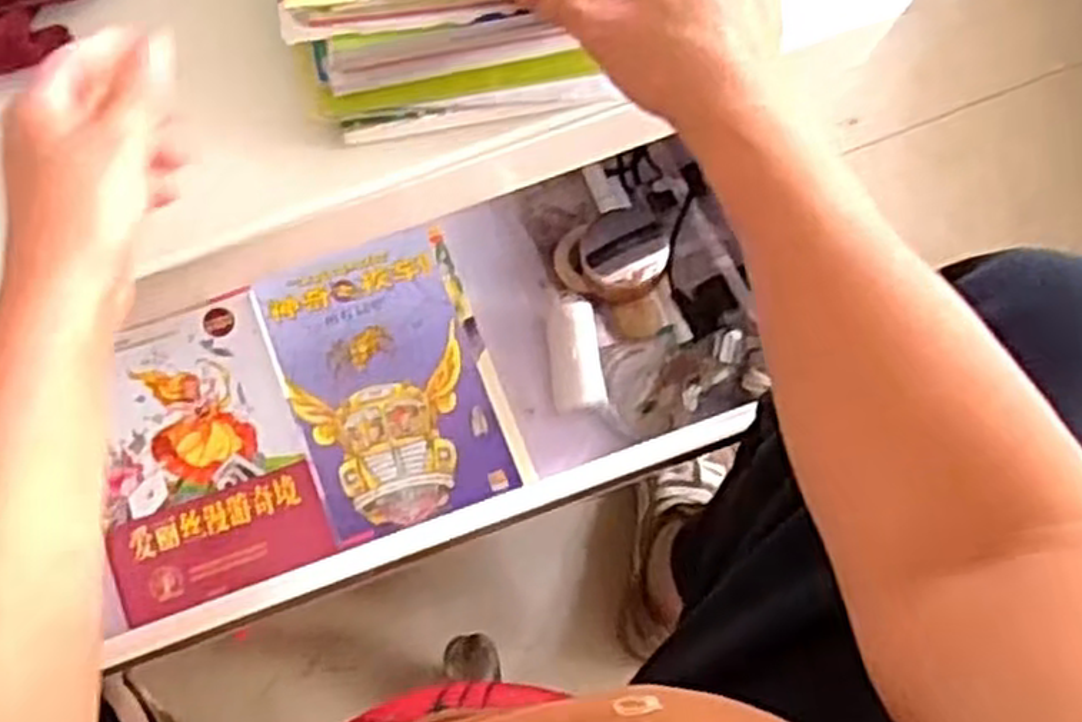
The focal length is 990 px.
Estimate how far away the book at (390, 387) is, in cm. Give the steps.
Edges: (344, 258), (438, 516)
True size ≈ 20.7 cm
Size in the image = √((438 − 344)² + (516 − 258)²) = 275 px
Depth = focal length × true size ÷ size in the image = 990 × 20.7 ÷ 275 = 74.5 cm
